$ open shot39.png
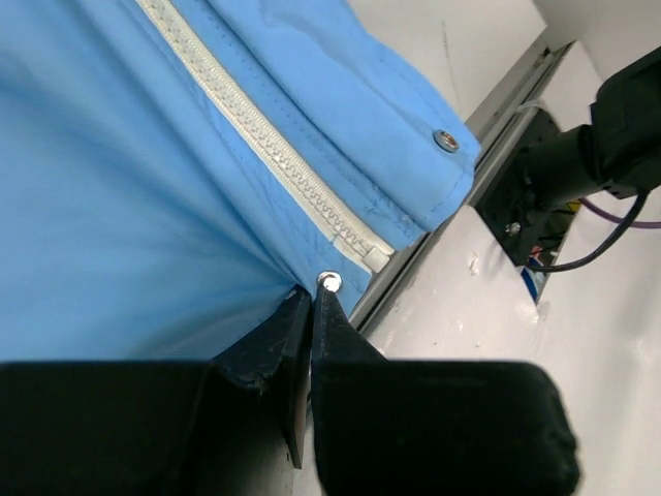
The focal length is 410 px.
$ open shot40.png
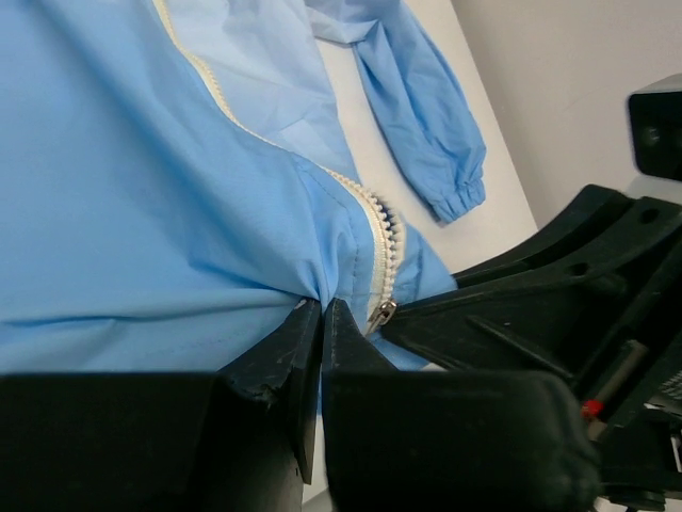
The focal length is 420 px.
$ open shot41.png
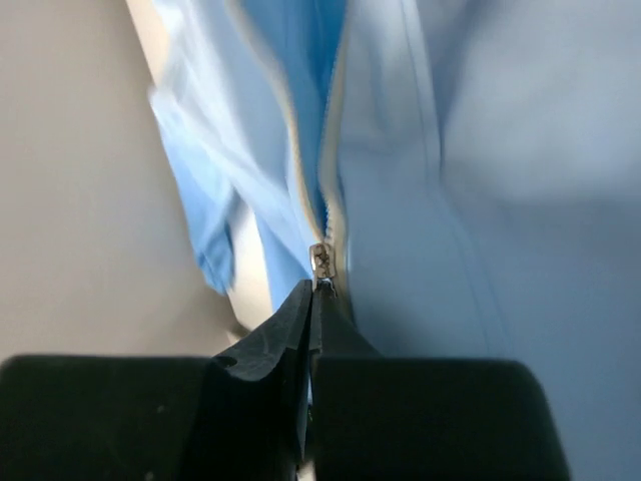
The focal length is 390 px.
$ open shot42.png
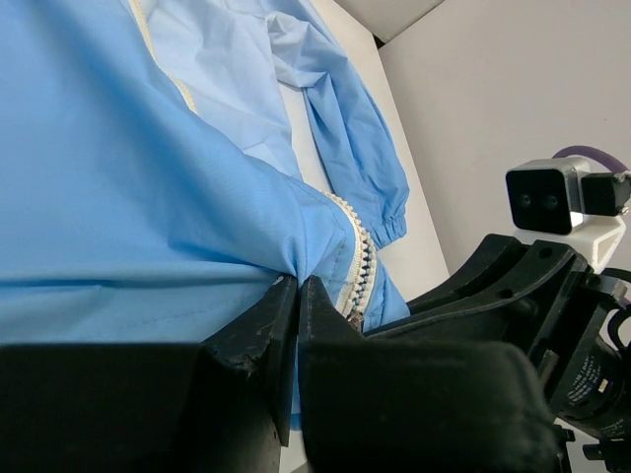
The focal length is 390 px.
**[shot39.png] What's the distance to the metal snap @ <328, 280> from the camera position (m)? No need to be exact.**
0.14 metres.

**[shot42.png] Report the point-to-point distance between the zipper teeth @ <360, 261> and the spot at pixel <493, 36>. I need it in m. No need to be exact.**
0.78 metres.

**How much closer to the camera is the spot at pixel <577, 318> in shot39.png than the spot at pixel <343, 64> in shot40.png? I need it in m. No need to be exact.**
0.07 metres.

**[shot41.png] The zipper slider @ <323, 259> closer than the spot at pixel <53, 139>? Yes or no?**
Yes.

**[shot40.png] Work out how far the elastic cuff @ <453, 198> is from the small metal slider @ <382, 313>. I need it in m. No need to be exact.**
0.36 metres.

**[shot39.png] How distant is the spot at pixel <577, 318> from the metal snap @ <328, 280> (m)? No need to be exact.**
0.38 metres.

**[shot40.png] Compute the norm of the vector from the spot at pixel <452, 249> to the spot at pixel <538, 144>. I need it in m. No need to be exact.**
0.36 metres.

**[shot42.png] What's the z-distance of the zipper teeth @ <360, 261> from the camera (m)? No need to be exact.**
0.16 metres.

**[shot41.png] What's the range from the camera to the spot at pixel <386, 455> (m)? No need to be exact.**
0.03 metres.

